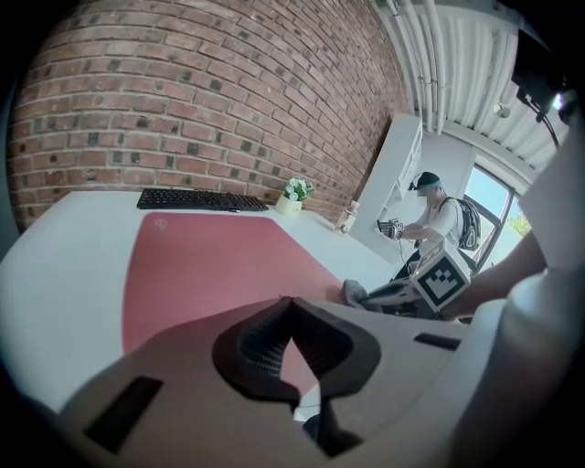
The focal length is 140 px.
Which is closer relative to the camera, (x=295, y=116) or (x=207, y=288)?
(x=207, y=288)

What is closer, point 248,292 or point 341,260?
point 248,292

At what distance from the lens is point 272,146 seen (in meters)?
0.556

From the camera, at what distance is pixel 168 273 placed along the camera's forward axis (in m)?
0.166

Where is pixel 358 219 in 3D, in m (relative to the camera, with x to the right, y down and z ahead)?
(0.660, -0.113, 1.243)

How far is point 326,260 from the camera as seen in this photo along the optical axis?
15.66 inches

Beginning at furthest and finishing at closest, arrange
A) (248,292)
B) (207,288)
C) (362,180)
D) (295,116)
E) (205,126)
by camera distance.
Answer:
(362,180)
(295,116)
(205,126)
(248,292)
(207,288)

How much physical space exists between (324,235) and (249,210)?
0.327 metres

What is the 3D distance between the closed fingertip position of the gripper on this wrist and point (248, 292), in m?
0.129

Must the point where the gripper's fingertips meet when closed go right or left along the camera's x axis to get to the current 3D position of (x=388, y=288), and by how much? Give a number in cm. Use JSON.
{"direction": "right", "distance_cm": 19.4}

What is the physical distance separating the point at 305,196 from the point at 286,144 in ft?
0.869

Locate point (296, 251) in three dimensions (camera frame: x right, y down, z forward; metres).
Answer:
(0.017, 0.056, 0.374)

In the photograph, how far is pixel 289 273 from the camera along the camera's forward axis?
0.283 metres

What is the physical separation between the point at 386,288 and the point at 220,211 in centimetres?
49.6

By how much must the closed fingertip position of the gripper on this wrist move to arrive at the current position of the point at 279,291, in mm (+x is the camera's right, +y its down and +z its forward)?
(-27, 52, 122)

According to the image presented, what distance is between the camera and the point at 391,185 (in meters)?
1.020

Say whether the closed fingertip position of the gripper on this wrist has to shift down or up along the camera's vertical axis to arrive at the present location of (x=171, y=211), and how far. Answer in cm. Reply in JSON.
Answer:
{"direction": "up", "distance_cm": 10.7}

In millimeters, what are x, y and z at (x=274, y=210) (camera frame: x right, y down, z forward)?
(-73, -98, 639)

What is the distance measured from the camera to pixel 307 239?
1.576ft

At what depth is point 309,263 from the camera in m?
0.346

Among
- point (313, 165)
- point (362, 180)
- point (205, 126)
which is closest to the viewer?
point (205, 126)

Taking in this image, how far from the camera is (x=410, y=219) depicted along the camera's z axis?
171.0 centimetres

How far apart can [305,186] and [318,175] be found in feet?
0.905

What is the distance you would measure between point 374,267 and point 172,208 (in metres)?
0.713

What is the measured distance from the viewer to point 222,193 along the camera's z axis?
0.497 m

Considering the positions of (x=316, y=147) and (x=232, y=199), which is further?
(x=316, y=147)

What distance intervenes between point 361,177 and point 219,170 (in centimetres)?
124.8
